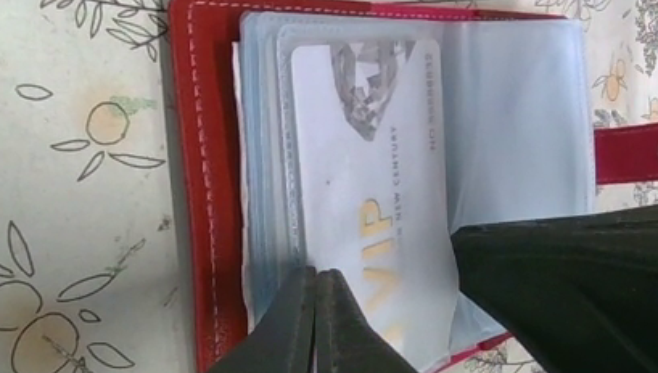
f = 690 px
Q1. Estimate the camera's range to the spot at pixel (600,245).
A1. About 6.4 in from the camera.

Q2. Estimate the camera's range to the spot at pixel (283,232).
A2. About 5.9 in from the camera.

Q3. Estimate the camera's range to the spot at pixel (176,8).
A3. About 5.3 in from the camera.

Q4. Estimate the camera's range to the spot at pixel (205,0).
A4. About 5.5 in from the camera.

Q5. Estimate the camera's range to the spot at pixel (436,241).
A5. About 7.3 in from the camera.

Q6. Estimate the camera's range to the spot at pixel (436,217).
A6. About 7.2 in from the camera.

